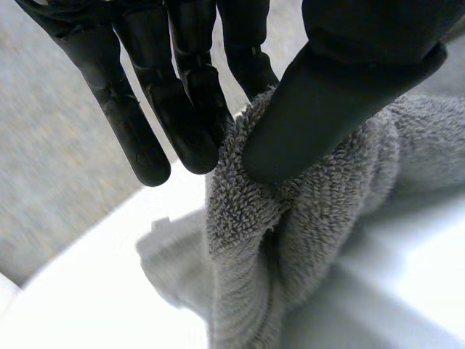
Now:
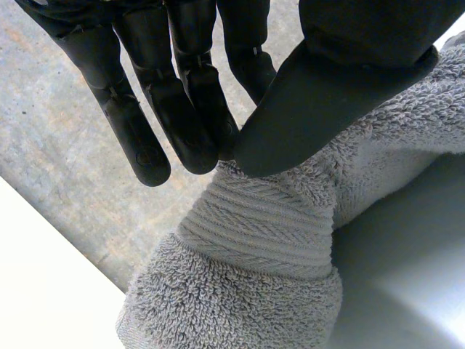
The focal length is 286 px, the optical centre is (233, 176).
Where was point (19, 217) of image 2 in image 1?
out of view
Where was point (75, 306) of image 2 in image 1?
out of view
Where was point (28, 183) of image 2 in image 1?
out of view
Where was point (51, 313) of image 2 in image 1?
out of view
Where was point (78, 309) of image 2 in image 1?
out of view
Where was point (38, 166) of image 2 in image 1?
out of view
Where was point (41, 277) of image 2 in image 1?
out of view
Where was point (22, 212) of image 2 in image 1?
out of view
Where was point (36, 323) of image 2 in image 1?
out of view
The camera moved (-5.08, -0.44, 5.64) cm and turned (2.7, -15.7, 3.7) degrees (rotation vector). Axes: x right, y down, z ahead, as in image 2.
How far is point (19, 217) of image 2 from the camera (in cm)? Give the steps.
In image 1: out of view, so can't triangulate
Depth by eye ≈ 56.7 cm
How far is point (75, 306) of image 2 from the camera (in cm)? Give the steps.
In image 1: out of view, so can't triangulate
Depth by eye ≈ 56.5 cm
